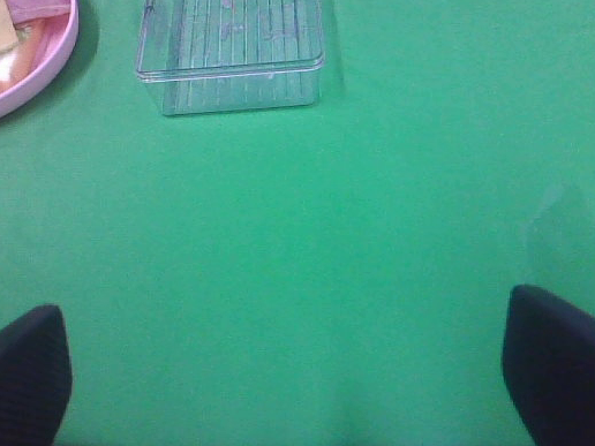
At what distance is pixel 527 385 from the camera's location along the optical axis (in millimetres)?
115

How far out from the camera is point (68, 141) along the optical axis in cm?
42.5

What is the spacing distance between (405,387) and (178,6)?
0.367 meters

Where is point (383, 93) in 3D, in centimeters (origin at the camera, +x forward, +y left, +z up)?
(43.4, -6.5, 9.8)

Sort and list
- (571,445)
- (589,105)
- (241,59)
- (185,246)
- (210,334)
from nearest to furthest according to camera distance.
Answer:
(571,445), (210,334), (185,246), (589,105), (241,59)

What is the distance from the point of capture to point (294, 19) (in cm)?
48.0

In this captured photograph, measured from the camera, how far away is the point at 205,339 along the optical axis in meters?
0.343

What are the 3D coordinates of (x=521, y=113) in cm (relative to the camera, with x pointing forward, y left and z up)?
(41.7, -16.0, 7.9)

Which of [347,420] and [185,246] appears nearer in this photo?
[347,420]

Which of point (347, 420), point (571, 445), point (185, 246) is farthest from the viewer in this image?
point (185, 246)

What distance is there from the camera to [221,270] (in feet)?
1.196

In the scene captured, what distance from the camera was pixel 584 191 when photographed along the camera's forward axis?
1.248 ft

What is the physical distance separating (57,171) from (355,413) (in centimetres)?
26.4

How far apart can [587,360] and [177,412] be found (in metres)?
0.267

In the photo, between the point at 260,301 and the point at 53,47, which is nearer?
the point at 260,301

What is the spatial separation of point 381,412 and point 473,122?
21.4cm

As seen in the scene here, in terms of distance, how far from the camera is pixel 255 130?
1.382 feet

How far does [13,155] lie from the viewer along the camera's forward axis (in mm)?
420

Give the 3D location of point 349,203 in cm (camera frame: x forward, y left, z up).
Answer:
(38.5, -3.5, 1.3)

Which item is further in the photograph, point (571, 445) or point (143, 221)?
point (143, 221)

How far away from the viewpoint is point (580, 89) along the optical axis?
425 mm

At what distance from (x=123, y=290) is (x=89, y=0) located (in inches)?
11.63

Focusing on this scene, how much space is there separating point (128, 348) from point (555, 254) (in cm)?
26.1
